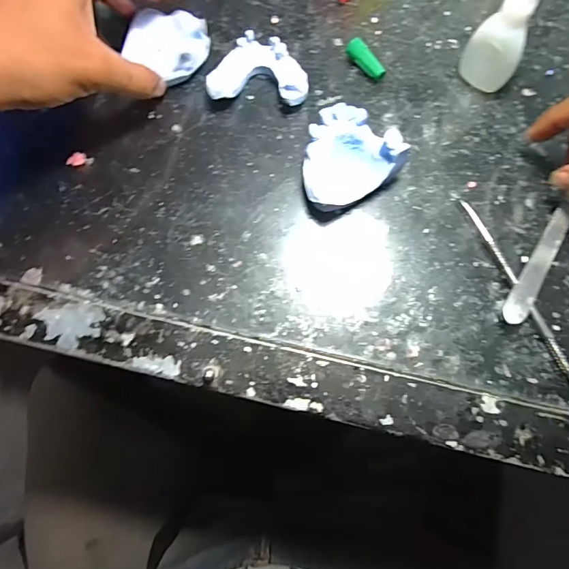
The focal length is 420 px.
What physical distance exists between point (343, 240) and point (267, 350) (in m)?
0.083

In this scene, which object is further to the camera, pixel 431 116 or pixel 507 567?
pixel 507 567

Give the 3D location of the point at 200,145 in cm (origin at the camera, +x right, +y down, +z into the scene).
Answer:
(-5.8, -9.6, 28.2)

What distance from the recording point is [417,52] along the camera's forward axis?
30.3cm

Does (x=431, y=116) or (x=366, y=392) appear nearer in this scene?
(x=366, y=392)

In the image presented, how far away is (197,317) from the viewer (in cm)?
25.1

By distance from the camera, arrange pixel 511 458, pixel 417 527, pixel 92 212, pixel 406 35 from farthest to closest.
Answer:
pixel 417 527 → pixel 406 35 → pixel 92 212 → pixel 511 458

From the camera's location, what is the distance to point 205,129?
0.286 metres

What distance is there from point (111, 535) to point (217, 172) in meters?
0.370

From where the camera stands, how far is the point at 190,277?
257mm

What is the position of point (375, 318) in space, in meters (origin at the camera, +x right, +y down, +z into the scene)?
(0.054, 0.019, 0.247)

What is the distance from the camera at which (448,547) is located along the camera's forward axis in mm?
474

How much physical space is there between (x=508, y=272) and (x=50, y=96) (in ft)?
0.908

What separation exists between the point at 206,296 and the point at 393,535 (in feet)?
1.382

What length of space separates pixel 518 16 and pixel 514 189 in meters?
0.102

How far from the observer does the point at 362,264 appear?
257 mm

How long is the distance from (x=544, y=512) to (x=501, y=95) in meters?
0.882

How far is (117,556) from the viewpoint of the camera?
0.411m

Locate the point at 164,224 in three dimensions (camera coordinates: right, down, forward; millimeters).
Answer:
(-77, -39, 266)

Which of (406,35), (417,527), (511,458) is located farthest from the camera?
(417,527)

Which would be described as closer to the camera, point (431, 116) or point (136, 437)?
point (431, 116)

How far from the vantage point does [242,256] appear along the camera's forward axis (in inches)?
10.22

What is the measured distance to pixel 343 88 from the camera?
11.61 inches
